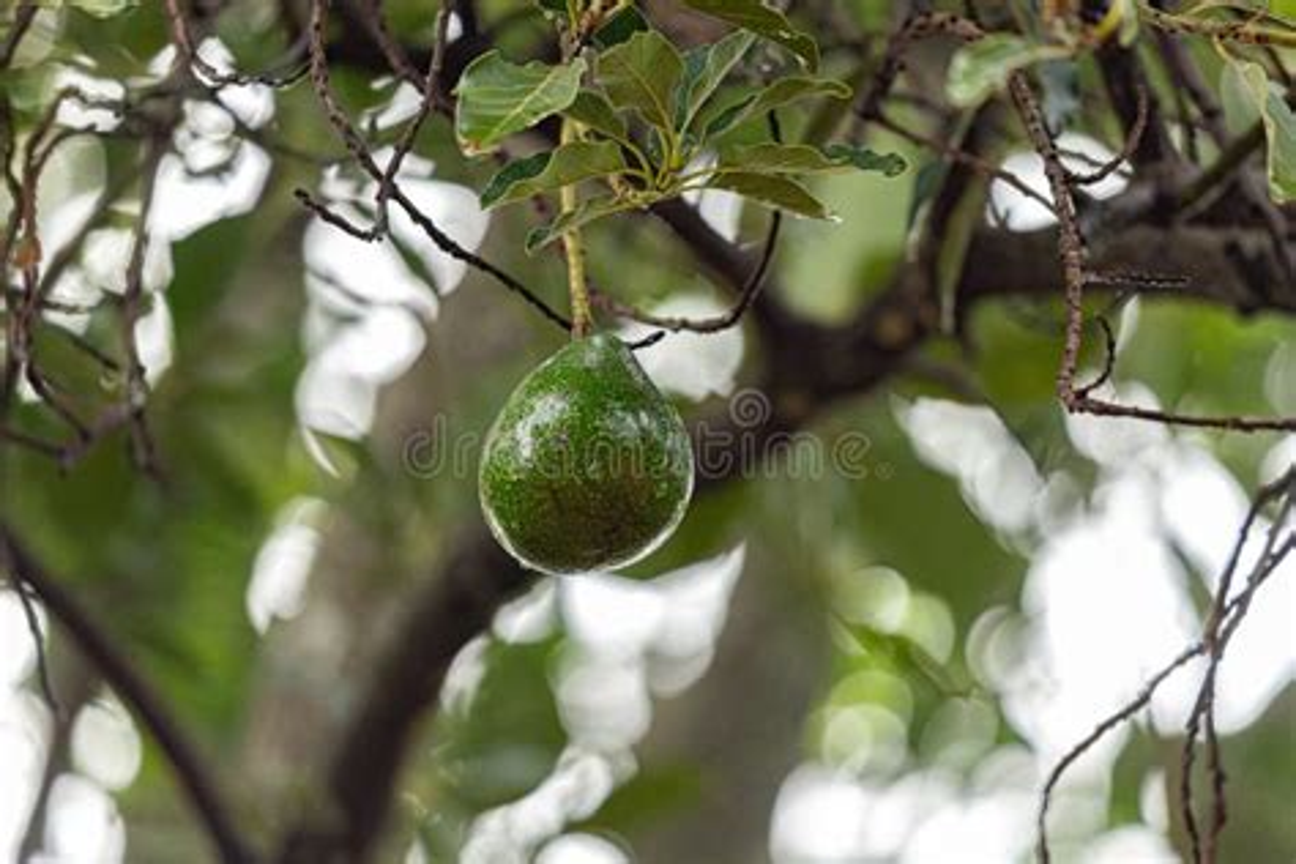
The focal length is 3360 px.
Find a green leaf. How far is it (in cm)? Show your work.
Pixel: (807, 159)
Opposite edges: (720, 159), (903, 162)
Size in the image = sqrt((903 - 720)^2 + (162 - 159)^2) = 183 px
True size: about 7.7 cm
Distance = focal length * true size / size in the image = 3360 * 7.7 / 183 = 141.4 cm
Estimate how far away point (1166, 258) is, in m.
1.890
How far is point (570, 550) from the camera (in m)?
1.429
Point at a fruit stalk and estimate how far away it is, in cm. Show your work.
Pixel: (575, 252)
Opposite edges: (567, 121), (581, 337)
Size in the image = sqrt((581 - 567)^2 + (337 - 121)^2) = 216 px
True size: about 9.6 cm
Distance = focal length * true size / size in the image = 3360 * 9.6 / 216 = 149.3 cm
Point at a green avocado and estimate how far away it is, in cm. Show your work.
Pixel: (586, 463)
Opposite edges: (556, 572), (619, 340)
Size in the image = sqrt((619 - 556)^2 + (572 - 340)^2) = 240 px
True size: about 10.3 cm
Distance = focal length * true size / size in the image = 3360 * 10.3 / 240 = 144.2 cm
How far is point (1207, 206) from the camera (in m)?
1.840
